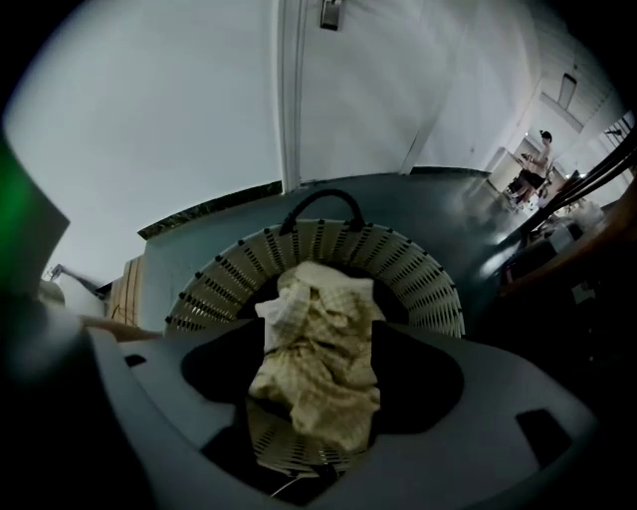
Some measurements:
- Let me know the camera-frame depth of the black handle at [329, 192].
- 18.5 cm
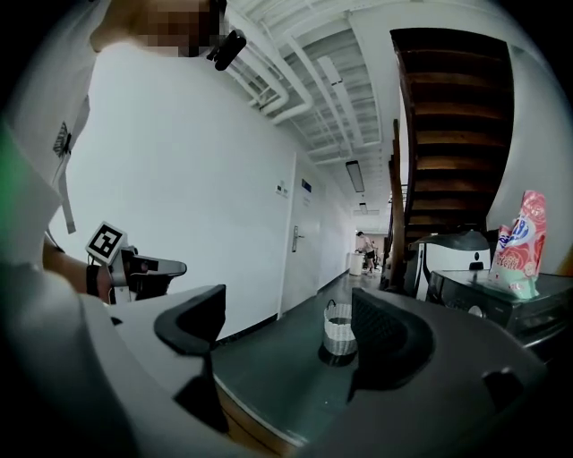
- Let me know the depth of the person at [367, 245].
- 414.3 cm
